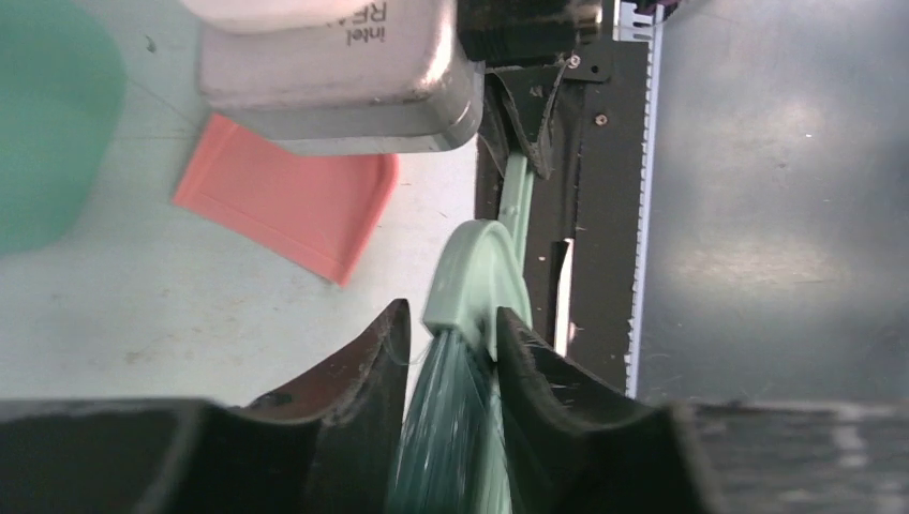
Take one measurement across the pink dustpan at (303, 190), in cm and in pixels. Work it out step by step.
Real size ≈ 14.3 cm
Endpoints: (200, 141), (375, 224)
Size in pixels = √((375 − 200)² + (224 − 141)²) = 194 px
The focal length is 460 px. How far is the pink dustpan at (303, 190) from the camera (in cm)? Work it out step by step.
Depth = focal length × real size ÷ size in pixels = 460 × 14.3 ÷ 194 = 33.9 cm
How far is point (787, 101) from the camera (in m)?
0.419
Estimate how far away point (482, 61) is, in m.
0.073
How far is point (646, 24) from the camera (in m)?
0.394
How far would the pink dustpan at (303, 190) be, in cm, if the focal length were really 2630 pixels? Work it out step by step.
Depth = focal length × real size ÷ size in pixels = 2630 × 14.3 ÷ 194 = 193.9 cm
